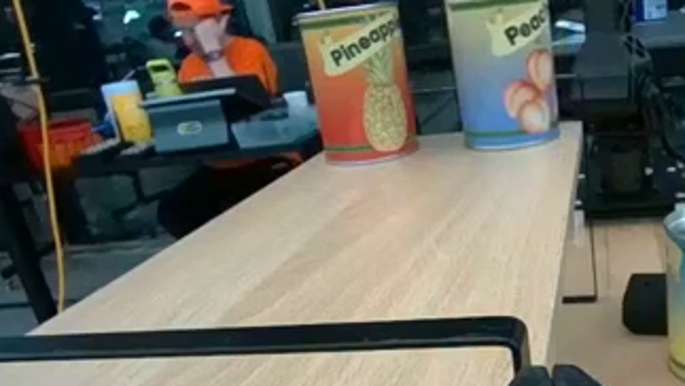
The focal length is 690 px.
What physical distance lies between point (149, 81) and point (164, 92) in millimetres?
306

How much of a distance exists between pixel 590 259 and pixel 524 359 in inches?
20.51

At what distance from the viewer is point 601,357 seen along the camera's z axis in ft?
1.463

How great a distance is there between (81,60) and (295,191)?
143.89 inches

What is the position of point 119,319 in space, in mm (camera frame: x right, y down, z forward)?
(-81, 48, 273)

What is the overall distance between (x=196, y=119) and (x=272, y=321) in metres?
1.991

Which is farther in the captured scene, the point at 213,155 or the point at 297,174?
the point at 213,155

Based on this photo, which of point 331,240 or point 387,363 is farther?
point 331,240

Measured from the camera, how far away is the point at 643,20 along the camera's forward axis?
1328 mm

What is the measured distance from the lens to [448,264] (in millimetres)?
266

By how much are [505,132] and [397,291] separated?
0.732 ft

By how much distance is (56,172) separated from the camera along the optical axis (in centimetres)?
219.8

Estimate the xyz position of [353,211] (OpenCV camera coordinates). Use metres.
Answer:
(0.007, 0.010, 0.365)

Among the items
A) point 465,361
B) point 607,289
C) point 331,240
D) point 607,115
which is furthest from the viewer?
point 607,115

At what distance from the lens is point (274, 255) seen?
31.6cm

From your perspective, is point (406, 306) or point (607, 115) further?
point (607, 115)

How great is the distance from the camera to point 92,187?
3847 millimetres

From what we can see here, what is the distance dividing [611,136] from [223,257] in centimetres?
49.6

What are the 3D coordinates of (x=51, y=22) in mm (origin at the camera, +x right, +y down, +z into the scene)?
(-1375, -811, 3784)

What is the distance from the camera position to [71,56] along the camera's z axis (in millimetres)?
3809

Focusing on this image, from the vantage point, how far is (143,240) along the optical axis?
3831 mm

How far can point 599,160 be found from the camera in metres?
0.707

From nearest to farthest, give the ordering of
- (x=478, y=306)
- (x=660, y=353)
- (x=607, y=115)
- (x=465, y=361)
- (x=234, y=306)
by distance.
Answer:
(x=465, y=361) → (x=478, y=306) → (x=234, y=306) → (x=660, y=353) → (x=607, y=115)
